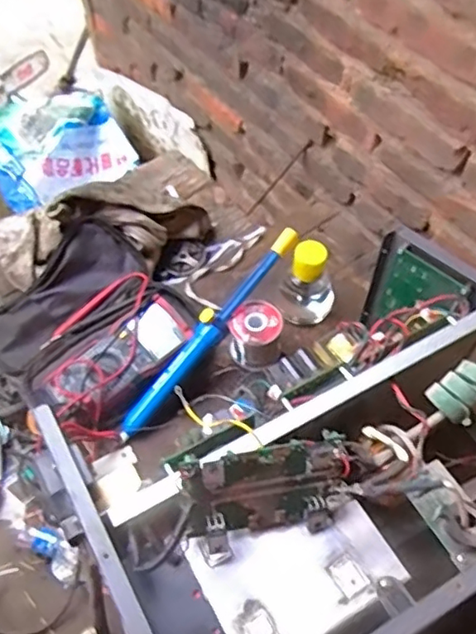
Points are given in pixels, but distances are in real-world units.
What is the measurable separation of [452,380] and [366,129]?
57.1 cm

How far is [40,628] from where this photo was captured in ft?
4.286

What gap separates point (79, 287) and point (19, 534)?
0.922 metres

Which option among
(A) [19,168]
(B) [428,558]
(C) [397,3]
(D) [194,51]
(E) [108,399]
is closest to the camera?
(B) [428,558]

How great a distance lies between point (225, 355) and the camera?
2.507ft

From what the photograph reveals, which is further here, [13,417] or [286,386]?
[13,417]

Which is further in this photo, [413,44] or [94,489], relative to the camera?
[413,44]

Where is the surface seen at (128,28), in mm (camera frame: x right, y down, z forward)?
(-273, -717, 1471)

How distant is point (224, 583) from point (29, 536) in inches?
44.11

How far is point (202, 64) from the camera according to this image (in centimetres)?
128.7

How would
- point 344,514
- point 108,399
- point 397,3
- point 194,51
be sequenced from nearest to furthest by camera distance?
point 344,514 < point 108,399 < point 397,3 < point 194,51

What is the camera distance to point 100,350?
2.313 feet

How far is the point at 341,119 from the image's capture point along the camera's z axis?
100.8cm

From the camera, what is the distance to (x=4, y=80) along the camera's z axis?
6.479ft

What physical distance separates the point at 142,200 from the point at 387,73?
402 millimetres

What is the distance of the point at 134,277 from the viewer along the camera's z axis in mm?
776

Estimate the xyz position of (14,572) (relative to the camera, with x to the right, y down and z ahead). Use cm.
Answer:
(-54.6, 62.5, 138.5)

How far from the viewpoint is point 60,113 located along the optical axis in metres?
1.582

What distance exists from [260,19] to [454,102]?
16.35 inches

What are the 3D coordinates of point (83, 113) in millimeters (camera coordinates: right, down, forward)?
(-429, -563, 1621)

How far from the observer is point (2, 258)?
0.771m

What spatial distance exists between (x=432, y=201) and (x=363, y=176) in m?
0.147

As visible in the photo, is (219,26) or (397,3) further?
(219,26)
